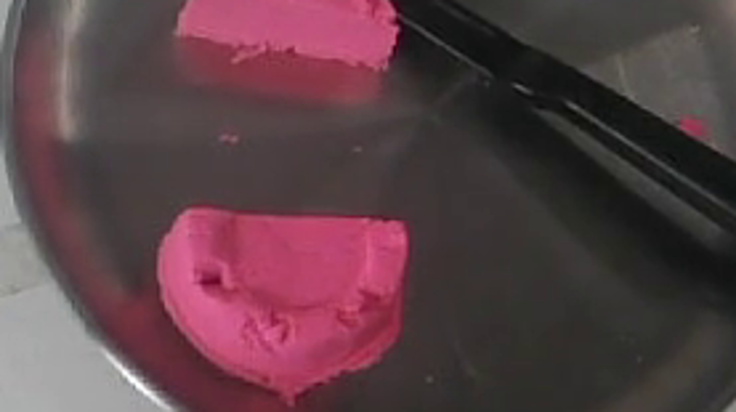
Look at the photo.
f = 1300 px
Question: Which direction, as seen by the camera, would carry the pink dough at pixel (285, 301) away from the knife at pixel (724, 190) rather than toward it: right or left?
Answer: left

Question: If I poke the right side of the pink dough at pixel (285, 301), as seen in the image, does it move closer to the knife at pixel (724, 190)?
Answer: no

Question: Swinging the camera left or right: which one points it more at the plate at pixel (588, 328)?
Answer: right

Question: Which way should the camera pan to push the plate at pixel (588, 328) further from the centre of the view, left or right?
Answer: left

